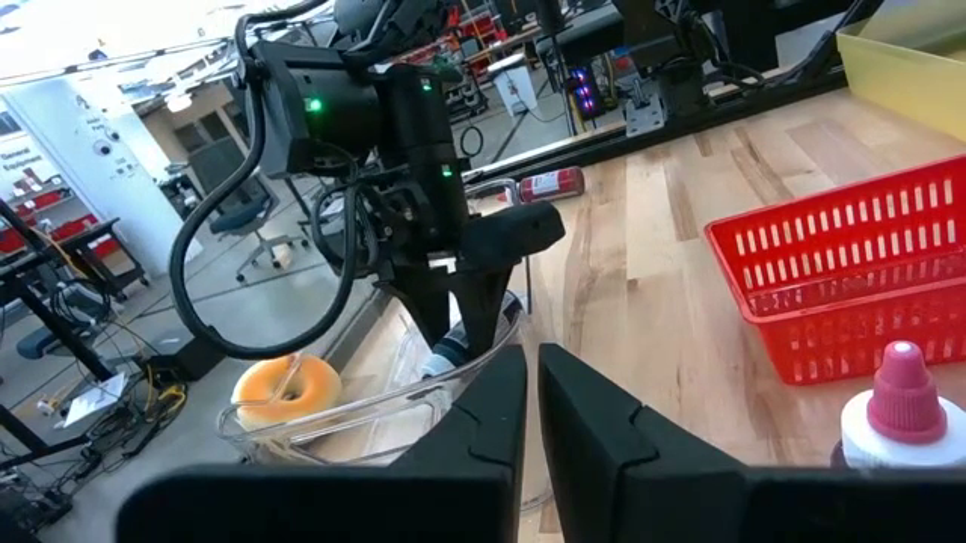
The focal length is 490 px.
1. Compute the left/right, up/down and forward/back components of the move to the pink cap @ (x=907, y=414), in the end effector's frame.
102 mm to the right, 23 mm down, 13 mm forward
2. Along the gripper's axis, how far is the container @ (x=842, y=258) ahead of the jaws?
approximately 197 mm
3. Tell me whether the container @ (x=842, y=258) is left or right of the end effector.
right
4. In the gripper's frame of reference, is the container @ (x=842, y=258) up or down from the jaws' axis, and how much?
39 mm down
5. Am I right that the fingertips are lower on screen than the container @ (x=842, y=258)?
yes
